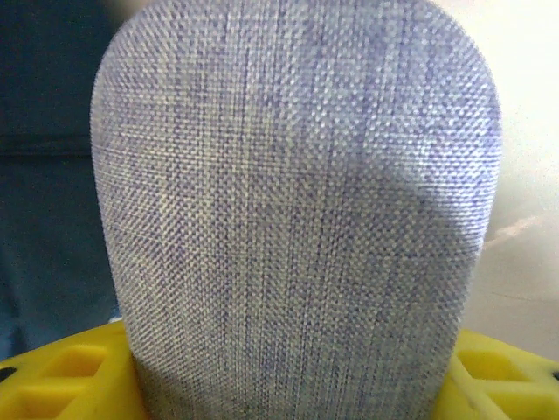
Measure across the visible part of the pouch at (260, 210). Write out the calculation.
Actual size ≈ 6.6 cm
Endpoints: (100, 210), (490, 210)
Size in pixels = 490 - 100 = 390 px
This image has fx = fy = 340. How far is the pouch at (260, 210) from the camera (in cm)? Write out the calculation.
Distance = focal length · actual size / size in pixels = 340 · 6.6 / 390 = 5.8 cm
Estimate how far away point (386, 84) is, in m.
0.05
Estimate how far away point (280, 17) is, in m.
0.05
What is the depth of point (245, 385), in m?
0.06
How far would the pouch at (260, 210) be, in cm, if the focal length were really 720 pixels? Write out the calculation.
Distance = focal length · actual size / size in pixels = 720 · 6.6 / 390 = 12.2 cm
